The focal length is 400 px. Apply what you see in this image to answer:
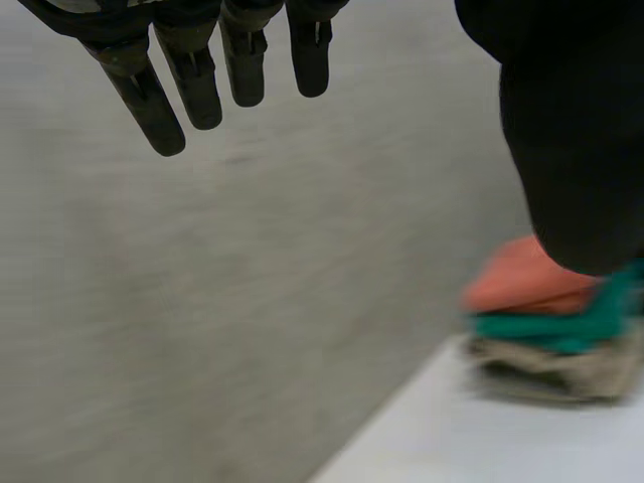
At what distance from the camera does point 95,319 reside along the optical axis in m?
0.56

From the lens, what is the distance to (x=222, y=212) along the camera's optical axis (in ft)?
2.33

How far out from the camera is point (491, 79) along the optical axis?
1.45 metres

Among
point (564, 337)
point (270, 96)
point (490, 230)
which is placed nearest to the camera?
point (564, 337)

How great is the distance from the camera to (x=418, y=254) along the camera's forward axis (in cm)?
97.3

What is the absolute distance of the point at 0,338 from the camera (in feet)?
1.62

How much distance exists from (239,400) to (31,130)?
0.52 m

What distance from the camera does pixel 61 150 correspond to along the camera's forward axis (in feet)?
1.94

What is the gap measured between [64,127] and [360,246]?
0.58 metres

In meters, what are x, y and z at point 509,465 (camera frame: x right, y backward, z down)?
(0.226, -0.474, 0.267)

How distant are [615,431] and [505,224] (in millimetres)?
870

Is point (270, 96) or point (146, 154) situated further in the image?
point (270, 96)

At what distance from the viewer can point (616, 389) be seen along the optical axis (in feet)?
1.56

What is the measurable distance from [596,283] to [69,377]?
2.265ft

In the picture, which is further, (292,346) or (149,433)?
(292,346)

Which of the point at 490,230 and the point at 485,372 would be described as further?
the point at 490,230

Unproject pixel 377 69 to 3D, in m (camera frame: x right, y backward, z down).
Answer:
(0.151, -1.084, -0.483)

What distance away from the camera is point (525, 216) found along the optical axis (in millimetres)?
1322

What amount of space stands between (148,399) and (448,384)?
1.691ft

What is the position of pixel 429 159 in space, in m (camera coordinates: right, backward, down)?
(0.297, -1.103, -0.239)

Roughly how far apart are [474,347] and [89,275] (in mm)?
589

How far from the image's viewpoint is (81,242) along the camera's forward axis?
0.57 meters

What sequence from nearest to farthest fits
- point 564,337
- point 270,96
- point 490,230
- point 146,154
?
point 564,337 < point 146,154 < point 270,96 < point 490,230
